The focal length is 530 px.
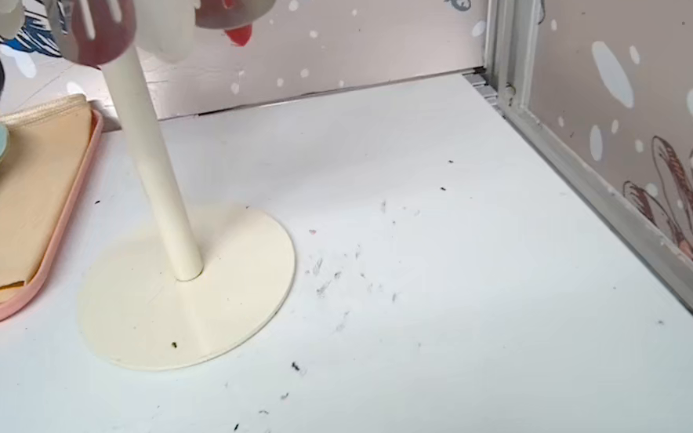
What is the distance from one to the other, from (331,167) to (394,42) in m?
0.225

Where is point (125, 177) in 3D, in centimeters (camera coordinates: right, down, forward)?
(-19.0, -3.2, 44.2)

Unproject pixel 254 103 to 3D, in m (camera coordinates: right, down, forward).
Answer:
(-0.104, -0.119, 0.584)

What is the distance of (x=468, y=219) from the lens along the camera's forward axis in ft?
1.233

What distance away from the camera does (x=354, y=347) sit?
0.298m

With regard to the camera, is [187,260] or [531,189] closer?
[187,260]

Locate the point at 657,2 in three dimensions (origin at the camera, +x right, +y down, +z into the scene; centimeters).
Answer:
(22.4, -14.5, 38.2)

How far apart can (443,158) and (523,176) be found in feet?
0.209

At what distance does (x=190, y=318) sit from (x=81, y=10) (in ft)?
0.659

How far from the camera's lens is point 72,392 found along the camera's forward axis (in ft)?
0.936

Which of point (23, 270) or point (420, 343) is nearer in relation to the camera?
point (420, 343)

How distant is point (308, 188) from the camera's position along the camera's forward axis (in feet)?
1.365

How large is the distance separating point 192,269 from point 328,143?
18.0 centimetres

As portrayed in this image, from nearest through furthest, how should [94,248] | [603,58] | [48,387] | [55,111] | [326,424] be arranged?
[326,424] < [48,387] < [94,248] < [603,58] < [55,111]

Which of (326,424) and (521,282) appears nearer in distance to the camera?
(326,424)

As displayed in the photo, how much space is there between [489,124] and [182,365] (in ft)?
1.060

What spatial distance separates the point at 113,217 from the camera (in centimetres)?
40.0

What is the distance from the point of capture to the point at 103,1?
0.496 feet

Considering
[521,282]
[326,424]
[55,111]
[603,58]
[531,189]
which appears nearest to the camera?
[326,424]

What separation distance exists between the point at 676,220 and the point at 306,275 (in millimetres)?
285

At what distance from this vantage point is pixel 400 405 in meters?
0.270

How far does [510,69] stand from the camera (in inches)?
22.83

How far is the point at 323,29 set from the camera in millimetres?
570
